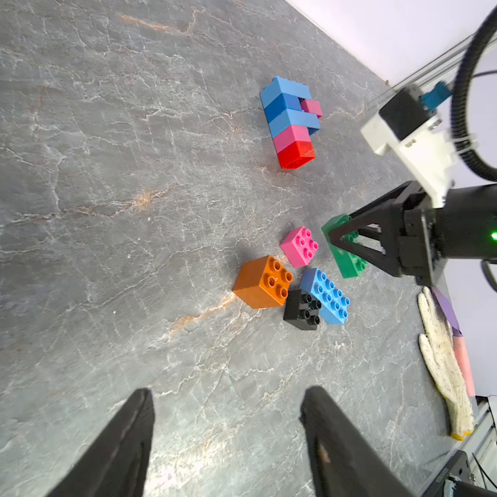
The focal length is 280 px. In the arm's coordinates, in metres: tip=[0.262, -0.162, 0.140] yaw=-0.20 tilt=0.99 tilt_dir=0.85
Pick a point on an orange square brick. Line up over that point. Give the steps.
Orange square brick: pixel (266, 278)
Where the gripper would land: (113, 377)
Error right in the picture ≈ 0.108 m
Error up in the picture ≈ 0.071 m
Picture right, in the arm's axes = (cos(yaw), sin(yaw)) = (cos(-0.20), sin(-0.20)) = (0.980, -0.199)
Picture up, in the arm's axes = (-sin(yaw), cos(yaw)) = (0.199, 0.980)
Move = error right × picture right + error up × picture up = 0.108 × (0.980, -0.199) + 0.071 × (0.199, 0.980) = (0.120, 0.048) m
New position = tip + move = (0.262, -0.162) + (0.120, 0.048) = (0.382, -0.114) m
Length of the move = √(0.120² + 0.048²) = 0.129 m
Lined up before moving (within 0.02 m)? 0.129 ≥ 0.02, so no
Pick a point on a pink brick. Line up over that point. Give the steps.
Pink brick: pixel (299, 245)
Where the gripper would land: (113, 377)
Error right in the picture ≈ 0.175 m
Error up in the picture ≈ 0.117 m
Picture right, in the arm's axes = (cos(yaw), sin(yaw)) = (cos(-0.20), sin(-0.20)) = (0.980, -0.199)
Picture up, in the arm's axes = (-sin(yaw), cos(yaw)) = (0.199, 0.980)
Move = error right × picture right + error up × picture up = 0.175 × (0.980, -0.199) + 0.117 × (0.199, 0.980) = (0.195, 0.080) m
New position = tip + move = (0.262, -0.162) + (0.195, 0.080) = (0.457, -0.082) m
Length of the move = √(0.195² + 0.080²) = 0.211 m
Lined up before moving (within 0.02 m)? 0.211 ≥ 0.02, so no
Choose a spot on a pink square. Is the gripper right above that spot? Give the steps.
Pink square: pixel (310, 106)
Where the gripper would land: (113, 377)
Error right in the picture ≈ 0.199 m
Error up in the picture ≈ 0.296 m
Picture right, in the arm's axes = (cos(yaw), sin(yaw)) = (cos(-0.20), sin(-0.20)) = (0.980, -0.199)
Picture up, in the arm's axes = (-sin(yaw), cos(yaw)) = (0.199, 0.980)
Move = error right × picture right + error up × picture up = 0.199 × (0.980, -0.199) + 0.296 × (0.199, 0.980) = (0.254, 0.250) m
New position = tip + move = (0.262, -0.162) + (0.254, 0.250) = (0.516, 0.088) m
Length of the move = √(0.254² + 0.250²) = 0.356 m
Lined up (within 0.02 m)? 0.356 ≥ 0.02, so no
